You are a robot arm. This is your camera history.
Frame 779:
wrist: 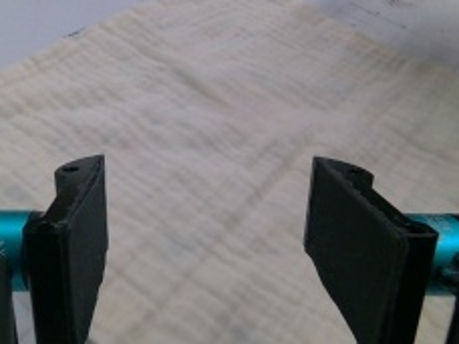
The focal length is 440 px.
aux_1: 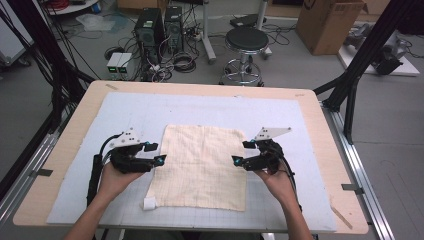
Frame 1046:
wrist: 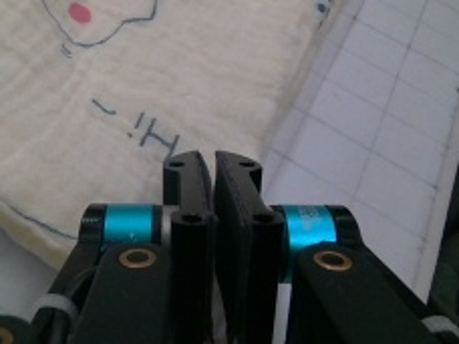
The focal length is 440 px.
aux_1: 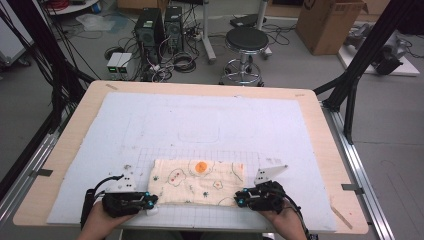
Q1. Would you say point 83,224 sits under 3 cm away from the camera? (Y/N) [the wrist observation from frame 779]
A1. N

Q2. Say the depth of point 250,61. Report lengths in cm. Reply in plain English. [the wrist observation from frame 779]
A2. About 29.4 cm from the camera.

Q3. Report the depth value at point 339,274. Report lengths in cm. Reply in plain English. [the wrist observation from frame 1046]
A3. Its depth is about 6.8 cm.

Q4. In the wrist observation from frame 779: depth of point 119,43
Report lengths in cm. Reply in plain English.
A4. About 27.8 cm from the camera.

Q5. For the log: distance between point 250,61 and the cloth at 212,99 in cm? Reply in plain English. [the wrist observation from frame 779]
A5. That's roughly 5.1 cm.

